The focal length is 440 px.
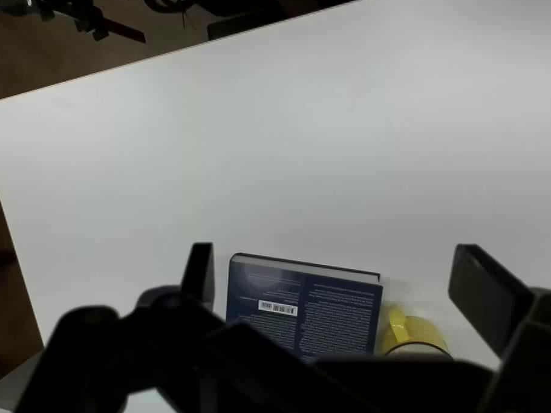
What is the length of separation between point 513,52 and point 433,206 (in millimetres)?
200

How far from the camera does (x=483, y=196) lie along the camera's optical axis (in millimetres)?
570

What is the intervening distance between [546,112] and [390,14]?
0.22 m

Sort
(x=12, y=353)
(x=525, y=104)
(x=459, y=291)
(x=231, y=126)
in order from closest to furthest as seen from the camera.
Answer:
1. (x=459, y=291)
2. (x=525, y=104)
3. (x=231, y=126)
4. (x=12, y=353)

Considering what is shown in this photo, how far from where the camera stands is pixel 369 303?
58.6 centimetres

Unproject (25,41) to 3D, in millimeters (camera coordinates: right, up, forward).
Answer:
(-1061, 700, 1828)

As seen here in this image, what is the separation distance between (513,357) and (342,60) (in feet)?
1.72

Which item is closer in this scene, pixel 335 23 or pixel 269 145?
pixel 335 23

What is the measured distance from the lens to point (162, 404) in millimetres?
727

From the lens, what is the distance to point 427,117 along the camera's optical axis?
1.843ft

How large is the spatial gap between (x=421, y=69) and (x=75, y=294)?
626 millimetres

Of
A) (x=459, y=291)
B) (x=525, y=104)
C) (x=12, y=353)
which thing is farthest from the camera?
(x=12, y=353)

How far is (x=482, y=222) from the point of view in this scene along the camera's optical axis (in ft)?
1.89

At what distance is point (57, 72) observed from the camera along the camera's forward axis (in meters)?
1.83

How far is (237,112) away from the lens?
608 mm

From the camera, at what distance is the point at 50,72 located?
1835 mm

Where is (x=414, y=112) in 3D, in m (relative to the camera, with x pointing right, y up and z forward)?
(0.172, 0.118, 0.563)

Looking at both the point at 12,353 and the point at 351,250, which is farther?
the point at 12,353

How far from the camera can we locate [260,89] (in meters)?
0.59

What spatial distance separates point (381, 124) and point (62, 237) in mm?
525

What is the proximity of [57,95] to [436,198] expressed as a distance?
22.35 inches

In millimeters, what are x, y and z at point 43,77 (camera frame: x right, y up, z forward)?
(-993, 551, 1847)
